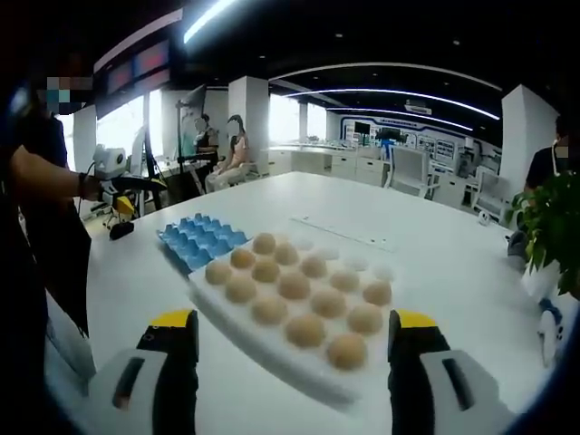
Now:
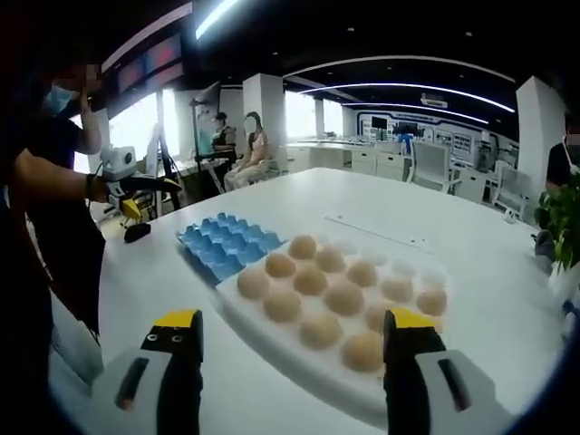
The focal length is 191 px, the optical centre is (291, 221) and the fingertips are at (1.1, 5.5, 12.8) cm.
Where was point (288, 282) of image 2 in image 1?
[247, 272]
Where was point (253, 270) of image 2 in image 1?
[219, 262]
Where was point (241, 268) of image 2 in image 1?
[210, 260]
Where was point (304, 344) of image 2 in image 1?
[258, 327]
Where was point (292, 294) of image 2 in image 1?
[249, 282]
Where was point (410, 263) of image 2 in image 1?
[365, 259]
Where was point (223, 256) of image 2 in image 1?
[196, 251]
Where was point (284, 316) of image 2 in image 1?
[241, 300]
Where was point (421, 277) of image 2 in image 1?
[372, 272]
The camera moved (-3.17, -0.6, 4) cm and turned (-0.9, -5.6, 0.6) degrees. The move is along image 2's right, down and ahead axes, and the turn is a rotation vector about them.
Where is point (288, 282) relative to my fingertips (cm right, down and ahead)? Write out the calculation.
Match in image 1: (247, 272)
Lens distortion: too large to triangulate
Depth by eye ≈ 23.9 cm
Right of the camera ≈ -0.4 cm
Down from the camera ≈ 7.9 cm
Offset = (right, down, depth) − fingertips = (-0.4, 7.9, 23.9) − (1.1, 5.5, 12.8) = (-1.5, 2.4, 11.1) cm
Is that point where the fingertips would close? no
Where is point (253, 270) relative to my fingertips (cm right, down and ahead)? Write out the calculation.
Match in image 1: (219, 262)
Lens distortion: too large to triangulate
Depth by eye ≈ 25.0 cm
Right of the camera ≈ -5.2 cm
Down from the camera ≈ 6.7 cm
Offset = (right, down, depth) − fingertips = (-5.2, 6.7, 25.0) − (1.1, 5.5, 12.8) = (-6.3, 1.2, 12.2) cm
Is that point where the fingertips would close? no
